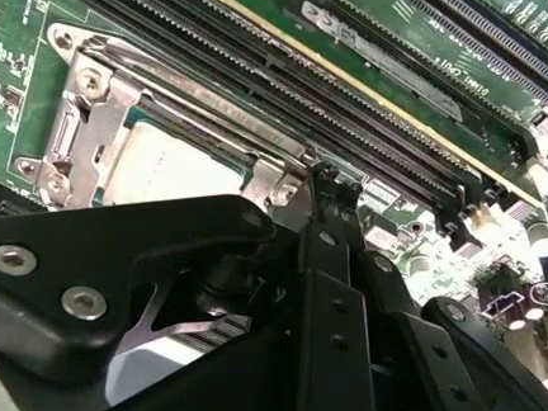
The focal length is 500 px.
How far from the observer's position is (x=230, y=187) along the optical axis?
0.540 feet

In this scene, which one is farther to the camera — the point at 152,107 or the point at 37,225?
the point at 152,107

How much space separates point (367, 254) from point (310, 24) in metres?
0.057

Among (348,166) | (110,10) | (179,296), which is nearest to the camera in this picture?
(179,296)

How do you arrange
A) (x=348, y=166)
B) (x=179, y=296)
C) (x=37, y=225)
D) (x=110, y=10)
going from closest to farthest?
(x=37, y=225)
(x=179, y=296)
(x=110, y=10)
(x=348, y=166)

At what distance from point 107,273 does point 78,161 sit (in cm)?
10.0

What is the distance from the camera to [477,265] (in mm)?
179

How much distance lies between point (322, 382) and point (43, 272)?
0.044 m

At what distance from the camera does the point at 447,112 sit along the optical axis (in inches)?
4.79

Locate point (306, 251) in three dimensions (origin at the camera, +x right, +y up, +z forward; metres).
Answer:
(0.007, -0.011, 0.114)

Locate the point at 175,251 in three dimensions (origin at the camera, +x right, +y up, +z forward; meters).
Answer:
(-0.018, -0.009, 0.095)

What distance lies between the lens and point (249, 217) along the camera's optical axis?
0.117m

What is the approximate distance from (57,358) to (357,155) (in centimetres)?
10.9

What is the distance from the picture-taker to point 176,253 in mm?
95

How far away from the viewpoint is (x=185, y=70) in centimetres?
15.0

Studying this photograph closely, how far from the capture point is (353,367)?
0.078 meters

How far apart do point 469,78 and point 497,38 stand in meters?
0.019

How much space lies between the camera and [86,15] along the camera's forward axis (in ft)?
0.473

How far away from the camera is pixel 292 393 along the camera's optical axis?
0.232ft

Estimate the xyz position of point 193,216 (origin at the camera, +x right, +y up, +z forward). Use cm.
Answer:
(-1.7, -0.2, 10.6)

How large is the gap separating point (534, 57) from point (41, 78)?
141 millimetres

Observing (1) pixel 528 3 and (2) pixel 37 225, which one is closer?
(2) pixel 37 225

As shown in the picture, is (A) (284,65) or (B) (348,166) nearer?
(A) (284,65)
